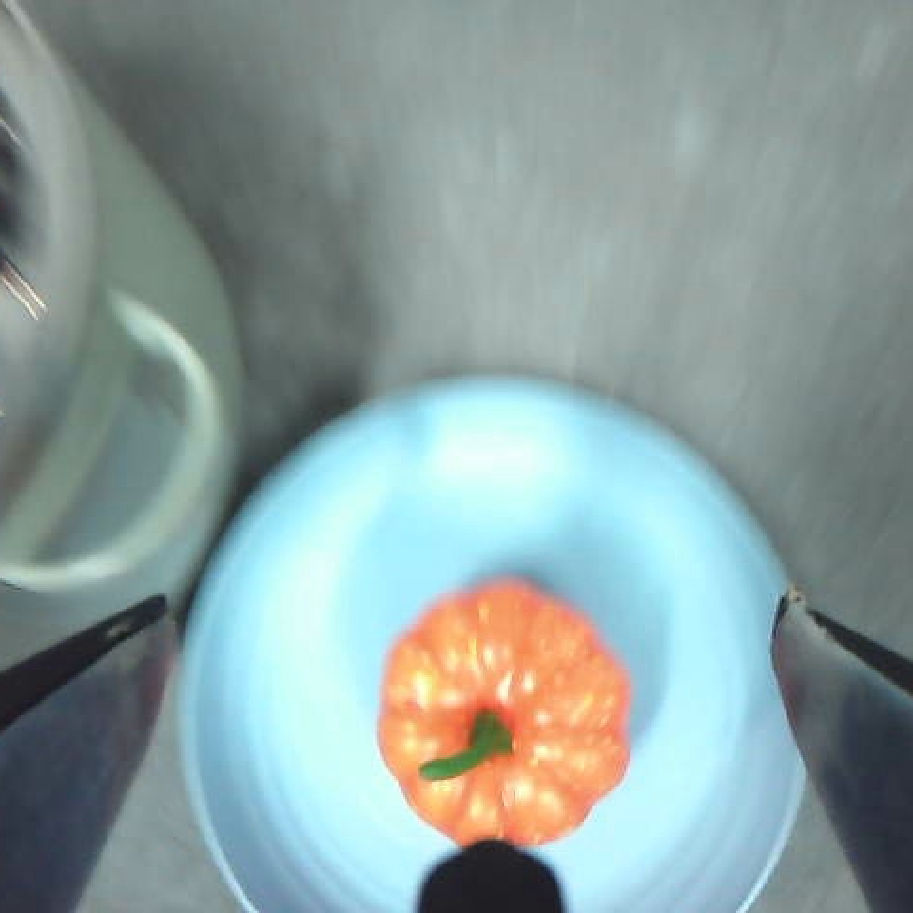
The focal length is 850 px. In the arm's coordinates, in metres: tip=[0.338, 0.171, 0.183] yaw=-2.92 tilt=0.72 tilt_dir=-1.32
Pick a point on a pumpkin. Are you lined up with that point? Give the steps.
Pumpkin: at (505, 710)
Going straight down, the gripper lands at: (483, 684)
Offset right in the image ≈ 0.007 m
Offset up in the image ≈ -0.007 m
Image right, in the arm's axes = (cos(yaw), sin(yaw)) = (cos(-2.92), sin(-2.92)) = (-0.976, -0.220)
Image up, in the arm's axes = (-sin(yaw), cos(yaw)) = (0.220, -0.976)
Move = offset right · image right + offset up · image up = 0.007 · (-0.976, -0.220) + (-0.007) · (0.220, -0.976) = (-0.008, 0.005) m
Target = tip + move = (0.338, 0.171) + (-0.008, 0.005) = (0.330, 0.176) m
Length of the move = √((-0.008)² + 0.005²) = 0.009 m
Lined up (within 0.02 m)? 0.009 < 0.02, so yes
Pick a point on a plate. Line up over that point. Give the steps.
Plate: at (312, 573)
Going straight down, the gripper lands at: (483, 684)
Offset right in the image ≈ -0.062 m
Offset up in the image ≈ 0.043 m
Image right, in the arm's axes = (cos(yaw), sin(yaw)) = (cos(-2.92), sin(-2.92)) = (-0.976, -0.220)
Image up, in the arm's axes = (-sin(yaw), cos(yaw)) = (0.220, -0.976)
Move = offset right · image right + offset up · image up = -0.062 · (-0.976, -0.220) + 0.043 · (0.220, -0.976) = (0.070, -0.028) m
Target = tip + move = (0.338, 0.171) + (0.070, -0.028) = (0.408, 0.143) m
Length of the move = √(0.070² + (-0.028)²) = 0.075 m
Already lined up (within 0.02 m)? 0.075 ≥ 0.02, so no
